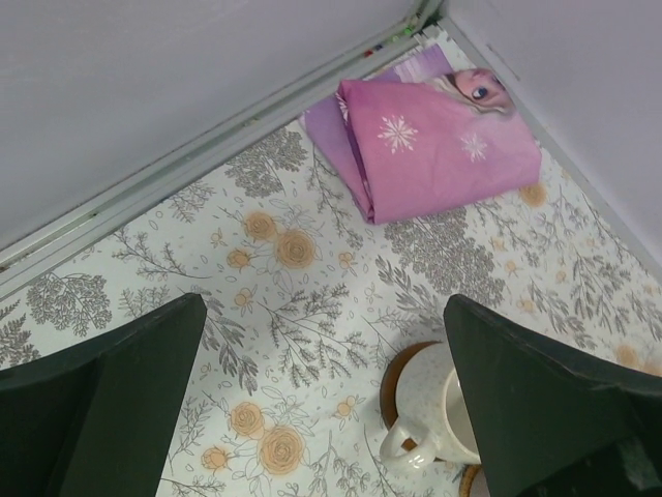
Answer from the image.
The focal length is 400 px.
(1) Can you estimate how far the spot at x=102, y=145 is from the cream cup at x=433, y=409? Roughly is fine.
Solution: 0.33 metres
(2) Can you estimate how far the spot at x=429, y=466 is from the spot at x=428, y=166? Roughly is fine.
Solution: 0.29 metres
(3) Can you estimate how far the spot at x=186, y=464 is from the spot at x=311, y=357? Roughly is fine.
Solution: 0.13 metres
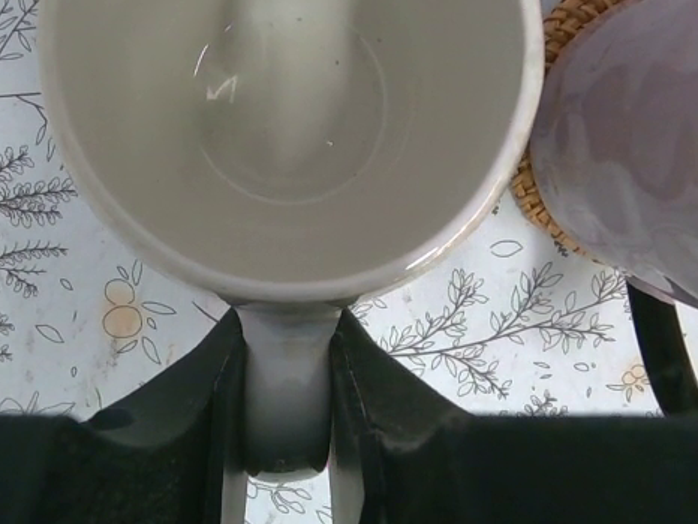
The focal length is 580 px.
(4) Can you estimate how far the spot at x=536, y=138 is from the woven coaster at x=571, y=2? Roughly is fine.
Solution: 0.04 metres
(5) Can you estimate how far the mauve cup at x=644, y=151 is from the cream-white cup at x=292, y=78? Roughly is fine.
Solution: 0.08 metres
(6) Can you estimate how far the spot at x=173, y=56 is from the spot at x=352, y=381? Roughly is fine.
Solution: 0.08 metres
